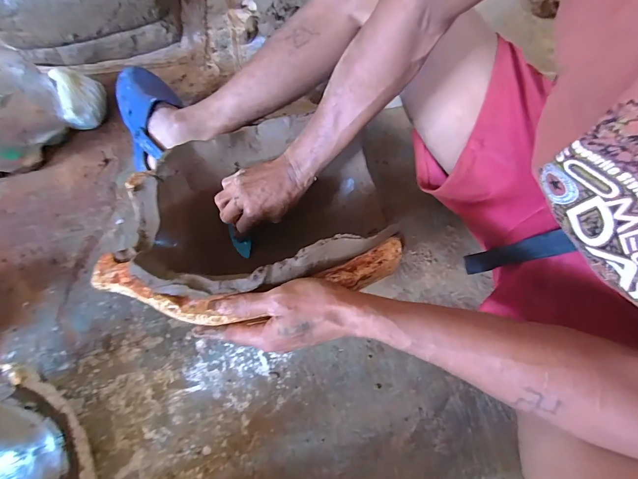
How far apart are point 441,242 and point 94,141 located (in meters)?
0.710

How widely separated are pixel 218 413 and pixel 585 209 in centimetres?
47.8

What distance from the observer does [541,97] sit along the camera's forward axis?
39.4 centimetres

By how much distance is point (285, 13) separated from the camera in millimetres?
651

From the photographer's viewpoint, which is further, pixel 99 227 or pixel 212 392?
pixel 99 227

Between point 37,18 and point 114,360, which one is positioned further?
point 37,18

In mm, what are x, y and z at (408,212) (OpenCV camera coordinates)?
(153, -46, 561)

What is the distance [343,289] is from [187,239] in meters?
0.264

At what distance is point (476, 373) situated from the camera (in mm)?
272

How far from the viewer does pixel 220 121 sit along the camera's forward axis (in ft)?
1.744

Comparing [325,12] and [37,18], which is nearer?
[325,12]

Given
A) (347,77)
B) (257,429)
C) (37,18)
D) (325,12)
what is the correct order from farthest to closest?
(37,18) > (325,12) > (257,429) > (347,77)

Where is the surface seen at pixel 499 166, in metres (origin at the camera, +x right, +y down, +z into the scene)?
(0.231, -0.093, 0.418)

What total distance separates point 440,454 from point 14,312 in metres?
0.671

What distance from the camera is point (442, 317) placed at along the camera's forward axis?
0.944 feet

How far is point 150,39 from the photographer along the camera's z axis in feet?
2.507

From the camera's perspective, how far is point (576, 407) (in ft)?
0.791

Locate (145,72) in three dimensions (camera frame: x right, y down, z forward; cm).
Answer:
(-32.8, -31.5, 61.8)

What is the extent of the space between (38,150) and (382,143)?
662mm

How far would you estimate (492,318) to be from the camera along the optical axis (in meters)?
0.291

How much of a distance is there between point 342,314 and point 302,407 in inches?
9.03

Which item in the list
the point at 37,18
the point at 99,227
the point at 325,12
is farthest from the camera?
the point at 37,18

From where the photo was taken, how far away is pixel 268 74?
0.497 meters
